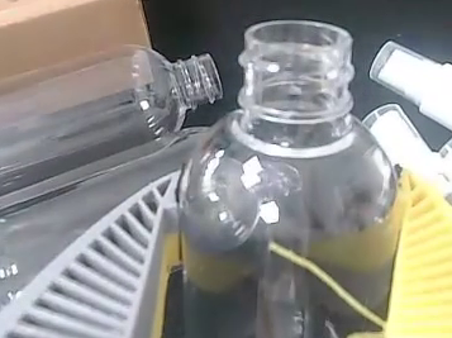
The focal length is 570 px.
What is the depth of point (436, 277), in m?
0.10
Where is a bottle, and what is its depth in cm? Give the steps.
Location: (288, 172)
Opposite edges: (180, 220), (390, 220)
Size in the image = 390 − 180 = 210 px
True size ≈ 4.0 cm
Distance from the camera = focal length × true size ÷ size in the image = 570 × 4.0 ÷ 210 = 10.9 cm
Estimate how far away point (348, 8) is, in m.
0.28
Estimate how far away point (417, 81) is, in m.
0.23
